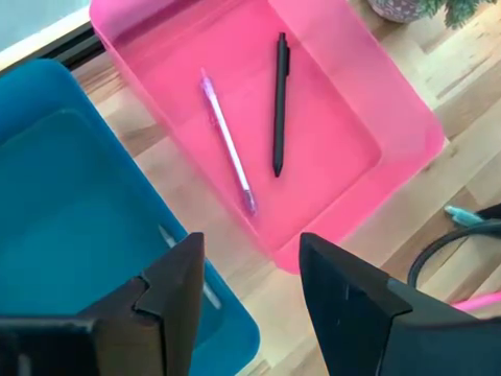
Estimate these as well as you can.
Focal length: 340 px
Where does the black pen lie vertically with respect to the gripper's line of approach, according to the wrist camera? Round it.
7 cm up

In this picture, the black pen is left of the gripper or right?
right

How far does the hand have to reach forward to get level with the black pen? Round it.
about 26 cm

